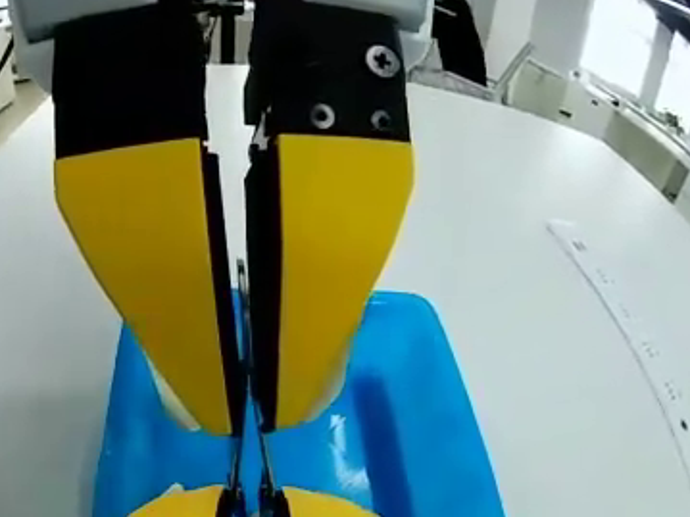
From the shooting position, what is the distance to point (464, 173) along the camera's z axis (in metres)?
0.418

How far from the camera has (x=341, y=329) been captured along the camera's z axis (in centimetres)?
6.0

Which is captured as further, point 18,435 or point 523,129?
point 523,129

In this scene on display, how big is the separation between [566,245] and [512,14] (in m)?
4.204

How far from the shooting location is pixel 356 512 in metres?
0.083

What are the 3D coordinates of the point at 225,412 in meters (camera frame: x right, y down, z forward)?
(-0.018, 0.023, 0.057)

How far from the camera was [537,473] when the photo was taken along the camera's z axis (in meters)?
0.170

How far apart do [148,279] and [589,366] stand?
0.925ft

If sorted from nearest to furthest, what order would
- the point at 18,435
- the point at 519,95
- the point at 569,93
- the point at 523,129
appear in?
the point at 18,435
the point at 523,129
the point at 569,93
the point at 519,95

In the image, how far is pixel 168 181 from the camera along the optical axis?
0.154ft

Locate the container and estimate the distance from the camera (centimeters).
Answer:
[429,414], 14.7 centimeters

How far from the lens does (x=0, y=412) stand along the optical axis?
126 mm

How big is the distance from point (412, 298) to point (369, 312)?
0.73 inches

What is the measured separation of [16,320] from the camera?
0.546ft

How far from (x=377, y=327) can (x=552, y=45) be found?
4.434m

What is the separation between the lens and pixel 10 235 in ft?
0.708

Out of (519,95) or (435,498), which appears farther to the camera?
(519,95)

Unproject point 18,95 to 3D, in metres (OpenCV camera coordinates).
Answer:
(-2.782, -1.610, 2.548)
